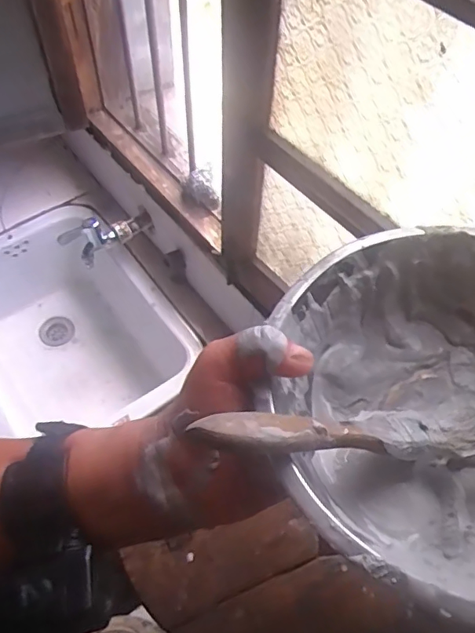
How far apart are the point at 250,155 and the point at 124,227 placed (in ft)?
1.283

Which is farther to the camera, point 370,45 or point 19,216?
point 19,216

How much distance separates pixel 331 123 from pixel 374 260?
0.232 meters

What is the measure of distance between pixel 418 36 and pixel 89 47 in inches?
26.22

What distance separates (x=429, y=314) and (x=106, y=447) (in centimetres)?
21.0

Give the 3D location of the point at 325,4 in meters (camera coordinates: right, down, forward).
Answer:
(0.071, -0.252, 0.430)

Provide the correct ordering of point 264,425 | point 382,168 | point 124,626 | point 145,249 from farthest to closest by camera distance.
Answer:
point 145,249 > point 124,626 > point 382,168 > point 264,425

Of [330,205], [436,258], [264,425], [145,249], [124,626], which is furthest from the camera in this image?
[145,249]

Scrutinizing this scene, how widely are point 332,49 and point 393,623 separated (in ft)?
1.435

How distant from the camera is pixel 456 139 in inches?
16.22

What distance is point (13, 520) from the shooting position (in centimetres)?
26.6

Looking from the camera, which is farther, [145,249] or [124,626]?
[145,249]

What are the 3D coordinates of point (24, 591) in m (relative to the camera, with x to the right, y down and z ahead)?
(-0.102, 0.131, 0.247)

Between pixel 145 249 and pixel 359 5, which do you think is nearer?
pixel 359 5

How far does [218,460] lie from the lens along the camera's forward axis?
26.0 cm

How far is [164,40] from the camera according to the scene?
103.8cm

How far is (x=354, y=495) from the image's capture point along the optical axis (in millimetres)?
269

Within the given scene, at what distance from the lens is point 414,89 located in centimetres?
40.6

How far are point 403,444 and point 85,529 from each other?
165mm

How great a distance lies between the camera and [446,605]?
203mm

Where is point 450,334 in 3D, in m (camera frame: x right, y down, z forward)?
(0.132, 0.011, 0.332)

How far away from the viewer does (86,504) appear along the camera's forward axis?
0.266 metres

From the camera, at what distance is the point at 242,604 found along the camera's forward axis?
343mm
